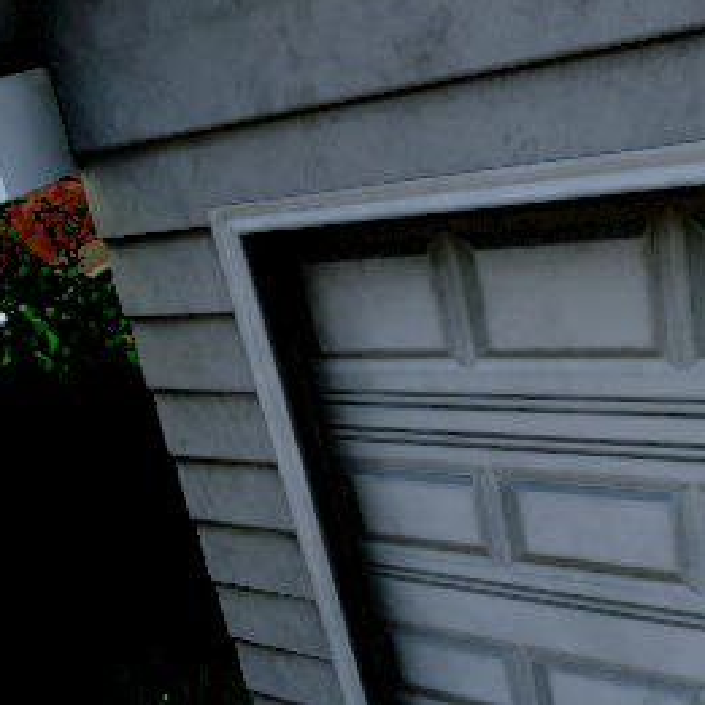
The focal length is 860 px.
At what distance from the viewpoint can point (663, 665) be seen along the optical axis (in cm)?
245

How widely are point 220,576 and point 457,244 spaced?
147cm

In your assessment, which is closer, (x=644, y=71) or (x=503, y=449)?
(x=644, y=71)

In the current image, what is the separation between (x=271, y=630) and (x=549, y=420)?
4.22 ft

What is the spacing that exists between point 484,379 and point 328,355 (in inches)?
17.9

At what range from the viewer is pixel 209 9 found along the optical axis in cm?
204

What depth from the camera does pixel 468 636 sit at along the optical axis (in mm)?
2723

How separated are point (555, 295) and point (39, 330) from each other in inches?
50.2

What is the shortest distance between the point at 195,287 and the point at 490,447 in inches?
36.2

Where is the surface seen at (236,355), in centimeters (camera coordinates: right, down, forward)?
(-35, 1, 247)

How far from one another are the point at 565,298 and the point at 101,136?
1.30 m

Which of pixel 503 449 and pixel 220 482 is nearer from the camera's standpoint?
pixel 503 449

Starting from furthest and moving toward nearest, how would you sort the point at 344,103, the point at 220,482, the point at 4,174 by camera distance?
the point at 220,482 → the point at 4,174 → the point at 344,103

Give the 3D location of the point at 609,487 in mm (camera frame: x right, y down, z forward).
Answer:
(626, 342, 2281)

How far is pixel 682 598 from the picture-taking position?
2.33m

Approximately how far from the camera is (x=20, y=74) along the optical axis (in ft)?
7.36

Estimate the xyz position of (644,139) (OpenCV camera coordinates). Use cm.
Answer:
(54, -41, 176)

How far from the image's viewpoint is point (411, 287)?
2276mm

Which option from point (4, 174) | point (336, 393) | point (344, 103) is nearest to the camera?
point (344, 103)

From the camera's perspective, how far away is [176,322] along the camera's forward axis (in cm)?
253

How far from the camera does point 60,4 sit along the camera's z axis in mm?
2230

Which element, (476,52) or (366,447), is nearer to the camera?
(476,52)

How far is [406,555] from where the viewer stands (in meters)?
2.69
